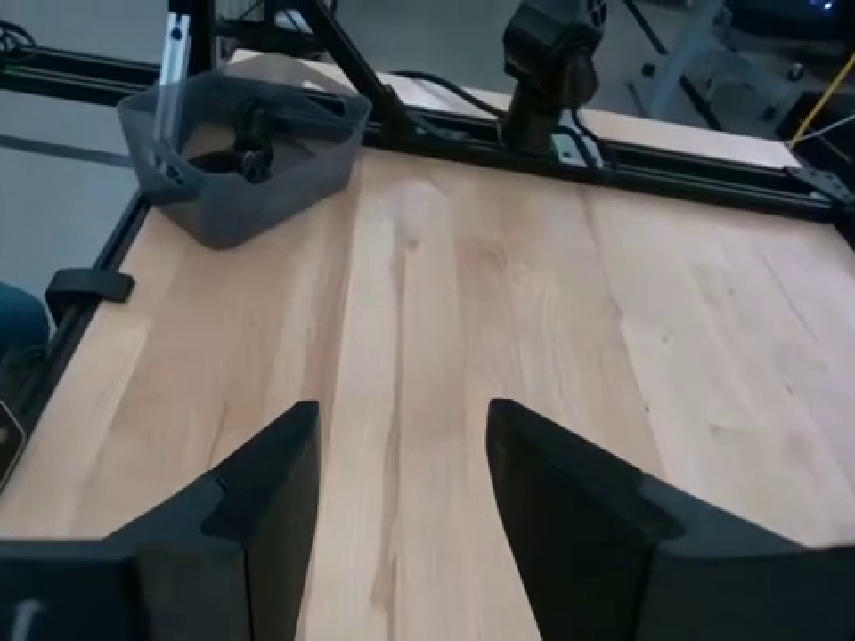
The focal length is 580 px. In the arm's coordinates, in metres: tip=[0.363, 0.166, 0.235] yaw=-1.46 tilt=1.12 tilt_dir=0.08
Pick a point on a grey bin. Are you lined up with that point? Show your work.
Grey bin: at (241, 178)
Where the gripper would land if lowered vertically: below the picture
Offset right in the picture ≈ -0.080 m
Offset up in the picture ≈ 0.320 m
Picture right, in the arm's axes = (cos(yaw), sin(yaw)) = (cos(-1.46), sin(-1.46)) = (0.111, -0.994)
Picture up, in the arm's axes = (-sin(yaw), cos(yaw)) = (0.994, 0.111)
Move = offset right × picture right + offset up × picture up = -0.080 × (0.111, -0.994) + 0.320 × (0.994, 0.111) = (0.309, 0.115) m
New position = tip + move = (0.363, 0.166) + (0.309, 0.115) = (0.672, 0.281) m
Length of the move = √(0.309² + 0.115²) = 0.330 m
Lined up (within 0.02 m)? 0.330 ≥ 0.02, so no
